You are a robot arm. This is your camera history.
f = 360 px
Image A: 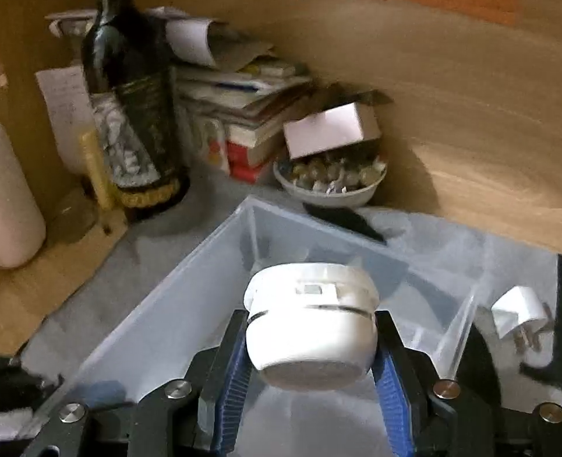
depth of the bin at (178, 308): 21.1 cm.
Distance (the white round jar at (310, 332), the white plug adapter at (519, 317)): 20.6 cm.
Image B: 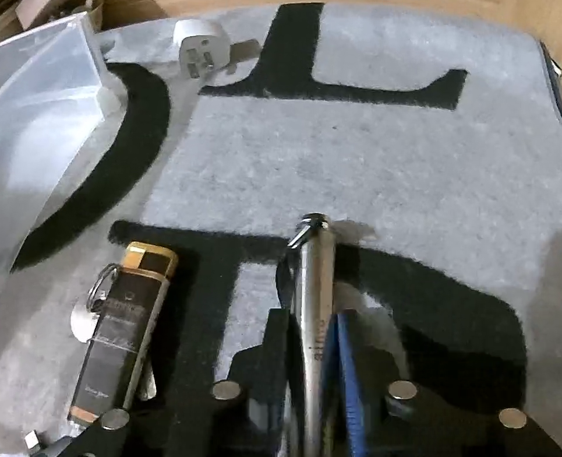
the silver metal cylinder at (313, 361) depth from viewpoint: 10.4 cm.
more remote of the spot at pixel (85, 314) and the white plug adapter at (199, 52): The white plug adapter at (199, 52).
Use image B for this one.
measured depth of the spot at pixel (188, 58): 22.4 cm.
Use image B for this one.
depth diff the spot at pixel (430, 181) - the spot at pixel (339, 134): -2.6 cm.
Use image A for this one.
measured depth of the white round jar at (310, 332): 9.0 cm.
